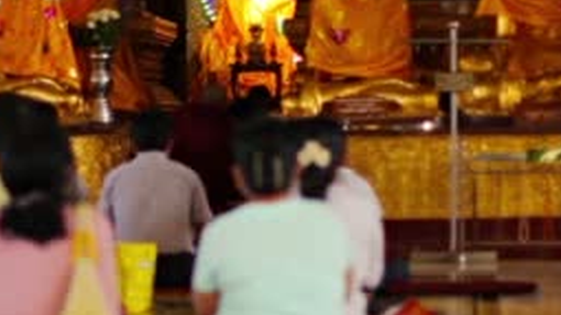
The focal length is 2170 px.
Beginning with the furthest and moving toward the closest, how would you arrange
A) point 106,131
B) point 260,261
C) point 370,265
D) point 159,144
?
1. point 106,131
2. point 159,144
3. point 370,265
4. point 260,261

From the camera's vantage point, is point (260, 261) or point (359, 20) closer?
point (260, 261)

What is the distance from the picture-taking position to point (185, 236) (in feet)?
29.3

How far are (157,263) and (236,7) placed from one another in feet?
22.7

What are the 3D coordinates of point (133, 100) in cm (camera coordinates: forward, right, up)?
(1414, -96, 37)

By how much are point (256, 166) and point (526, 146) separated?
264 inches

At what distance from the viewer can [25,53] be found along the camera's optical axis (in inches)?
534

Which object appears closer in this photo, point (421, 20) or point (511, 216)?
point (511, 216)

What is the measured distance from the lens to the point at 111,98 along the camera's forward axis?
1388 centimetres

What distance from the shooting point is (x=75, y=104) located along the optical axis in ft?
43.4

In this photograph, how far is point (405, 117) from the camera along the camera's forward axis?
1264 centimetres

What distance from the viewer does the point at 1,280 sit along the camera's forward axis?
17.6ft

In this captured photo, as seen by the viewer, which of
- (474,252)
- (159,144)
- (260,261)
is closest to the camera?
(260,261)

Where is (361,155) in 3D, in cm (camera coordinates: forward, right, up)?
(1222, 46, 1)

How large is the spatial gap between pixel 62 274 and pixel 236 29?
1042cm

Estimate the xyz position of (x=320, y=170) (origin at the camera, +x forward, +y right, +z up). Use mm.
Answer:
(6401, 116, -39)

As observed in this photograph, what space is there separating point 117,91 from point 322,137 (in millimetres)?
7773

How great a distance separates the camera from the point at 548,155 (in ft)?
38.4

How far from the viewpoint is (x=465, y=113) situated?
12.7 metres

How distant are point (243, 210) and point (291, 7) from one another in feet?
32.4

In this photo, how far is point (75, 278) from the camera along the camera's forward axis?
17.6ft

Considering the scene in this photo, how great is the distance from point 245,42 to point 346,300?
30.7 ft
